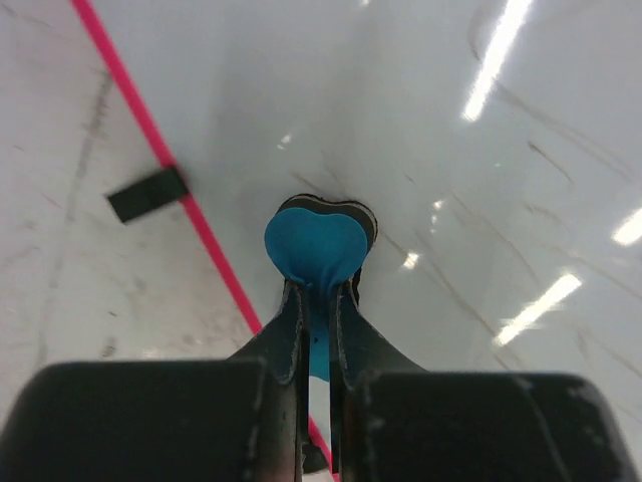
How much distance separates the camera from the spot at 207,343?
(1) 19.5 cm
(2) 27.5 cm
(1) 19.5 cm
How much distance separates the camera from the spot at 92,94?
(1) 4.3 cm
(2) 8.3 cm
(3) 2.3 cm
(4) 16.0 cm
(4) 16.0 cm
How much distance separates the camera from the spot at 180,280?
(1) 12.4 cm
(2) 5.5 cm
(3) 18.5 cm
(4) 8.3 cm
(3) 18.5 cm
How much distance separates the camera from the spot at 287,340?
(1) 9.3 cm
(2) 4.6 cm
(1) 9.3 cm
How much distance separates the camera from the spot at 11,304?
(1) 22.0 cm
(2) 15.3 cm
(2) 15.3 cm
